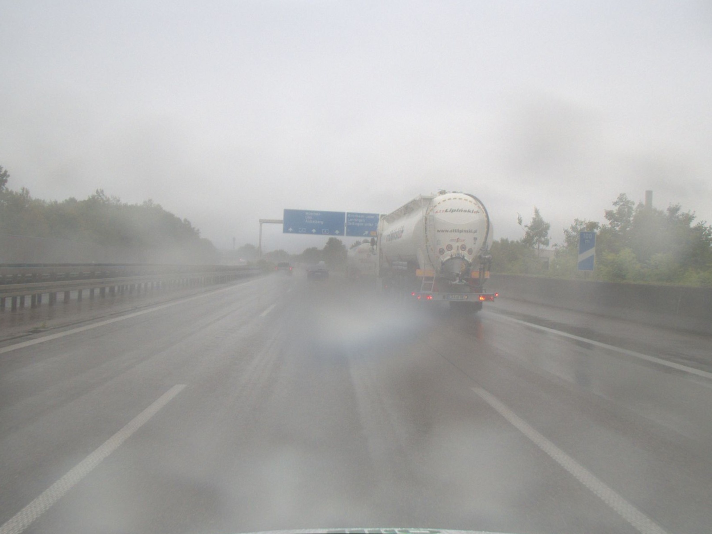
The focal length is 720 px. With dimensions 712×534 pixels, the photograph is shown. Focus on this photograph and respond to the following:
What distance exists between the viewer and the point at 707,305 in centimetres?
1879

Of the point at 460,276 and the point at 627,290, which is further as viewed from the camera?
the point at 627,290

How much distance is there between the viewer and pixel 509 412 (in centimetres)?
764

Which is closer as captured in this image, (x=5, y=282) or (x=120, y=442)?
(x=120, y=442)

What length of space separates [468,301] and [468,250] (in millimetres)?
1444

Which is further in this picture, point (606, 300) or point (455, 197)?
point (606, 300)

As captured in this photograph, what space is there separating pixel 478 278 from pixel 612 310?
31.2 feet

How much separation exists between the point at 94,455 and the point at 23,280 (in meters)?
18.0

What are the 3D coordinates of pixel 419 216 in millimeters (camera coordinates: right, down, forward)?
(1885, -1426, 21447)

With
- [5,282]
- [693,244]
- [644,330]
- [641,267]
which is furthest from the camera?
[693,244]

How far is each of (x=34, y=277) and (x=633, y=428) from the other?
59.8 ft

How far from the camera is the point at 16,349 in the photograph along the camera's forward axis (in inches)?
491

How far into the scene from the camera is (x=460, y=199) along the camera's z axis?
21225 mm

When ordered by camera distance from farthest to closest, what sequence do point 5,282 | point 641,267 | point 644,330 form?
point 641,267 → point 644,330 → point 5,282

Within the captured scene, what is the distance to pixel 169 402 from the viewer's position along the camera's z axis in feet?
26.3

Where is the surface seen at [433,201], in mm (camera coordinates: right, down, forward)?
(2282, -1840, 21264)

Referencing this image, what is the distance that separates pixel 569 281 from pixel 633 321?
2784 millimetres

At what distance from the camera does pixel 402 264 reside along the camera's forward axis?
26.3 meters

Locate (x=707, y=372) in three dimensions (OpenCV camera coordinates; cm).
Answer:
(533, 153, 1098)

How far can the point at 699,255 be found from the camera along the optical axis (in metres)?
37.8

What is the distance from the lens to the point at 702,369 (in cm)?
1147

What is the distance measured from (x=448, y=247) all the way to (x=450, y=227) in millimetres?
562

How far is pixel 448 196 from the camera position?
2120 centimetres
